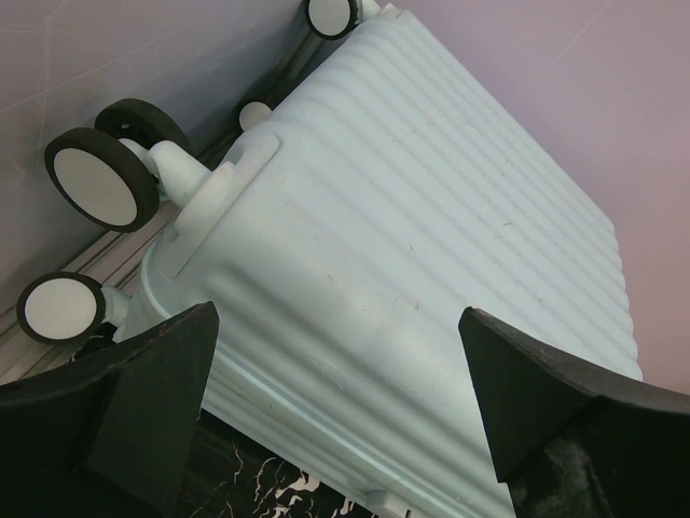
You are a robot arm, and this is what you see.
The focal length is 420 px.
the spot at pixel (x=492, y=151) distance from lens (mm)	397
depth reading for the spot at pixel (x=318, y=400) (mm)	261
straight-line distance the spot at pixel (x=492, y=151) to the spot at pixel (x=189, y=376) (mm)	360
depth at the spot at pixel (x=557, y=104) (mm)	492
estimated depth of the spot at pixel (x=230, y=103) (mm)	490
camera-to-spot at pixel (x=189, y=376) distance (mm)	121
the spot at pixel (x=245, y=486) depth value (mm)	369
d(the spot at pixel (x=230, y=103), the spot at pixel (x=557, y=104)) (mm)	386
